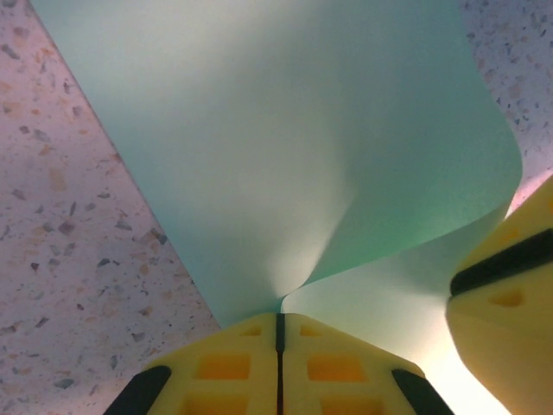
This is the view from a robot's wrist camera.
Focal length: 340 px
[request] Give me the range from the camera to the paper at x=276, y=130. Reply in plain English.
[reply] Measured from the camera, the paper at x=276, y=130 is 8.5 centimetres away.
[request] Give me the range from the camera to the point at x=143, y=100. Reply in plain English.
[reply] Measured from the camera, the point at x=143, y=100 is 7.8 centimetres away.
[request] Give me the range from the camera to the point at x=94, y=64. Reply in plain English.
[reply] Measured from the camera, the point at x=94, y=64 is 7.4 centimetres away.
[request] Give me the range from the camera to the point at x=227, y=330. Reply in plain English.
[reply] Measured from the camera, the point at x=227, y=330 is 7.7 centimetres away.
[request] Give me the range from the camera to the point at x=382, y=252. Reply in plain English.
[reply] Measured from the camera, the point at x=382, y=252 is 9.9 centimetres away.
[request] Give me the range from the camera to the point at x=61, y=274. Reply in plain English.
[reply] Measured from the camera, the point at x=61, y=274 is 8.0 centimetres away.
